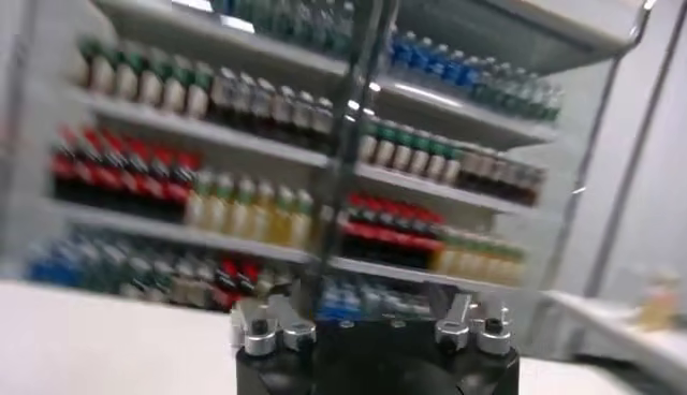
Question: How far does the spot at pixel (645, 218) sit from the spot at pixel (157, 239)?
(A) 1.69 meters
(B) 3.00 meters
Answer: B

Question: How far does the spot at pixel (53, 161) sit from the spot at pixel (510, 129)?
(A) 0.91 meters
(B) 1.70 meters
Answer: B

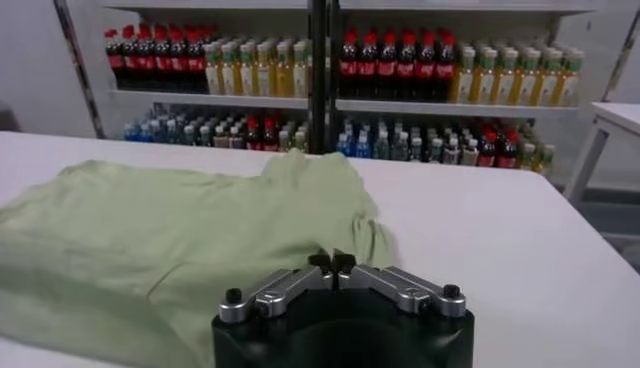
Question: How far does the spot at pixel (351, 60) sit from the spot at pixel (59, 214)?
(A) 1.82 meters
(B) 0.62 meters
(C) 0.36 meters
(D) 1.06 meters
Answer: D

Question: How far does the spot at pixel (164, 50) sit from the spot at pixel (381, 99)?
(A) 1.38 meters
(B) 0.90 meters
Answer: B

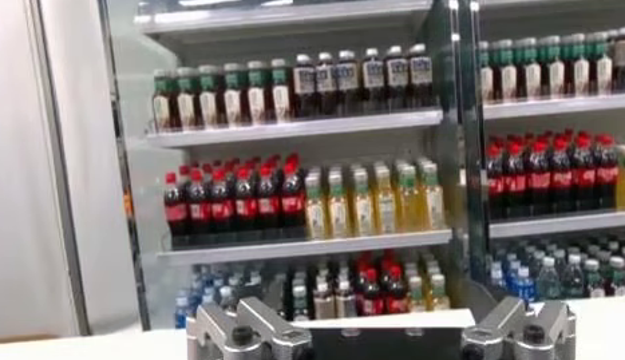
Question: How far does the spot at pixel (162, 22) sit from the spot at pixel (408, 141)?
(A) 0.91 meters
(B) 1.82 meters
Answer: A

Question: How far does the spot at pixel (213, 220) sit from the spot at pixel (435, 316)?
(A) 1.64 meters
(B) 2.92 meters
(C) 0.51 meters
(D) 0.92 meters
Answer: D

